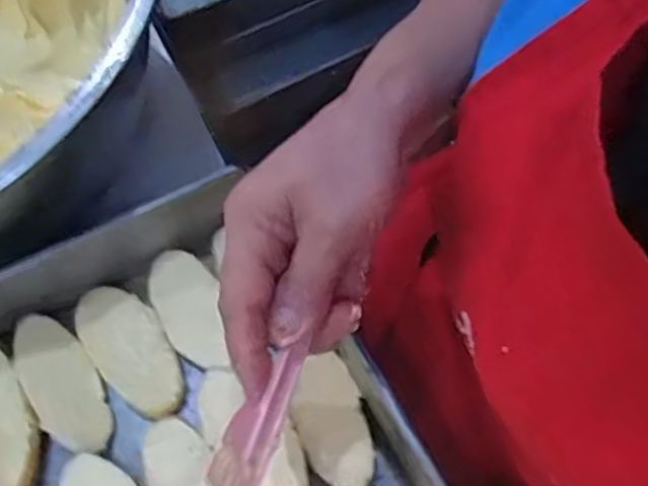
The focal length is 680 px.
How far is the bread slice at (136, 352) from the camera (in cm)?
40.4
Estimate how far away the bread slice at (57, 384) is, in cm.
38.8
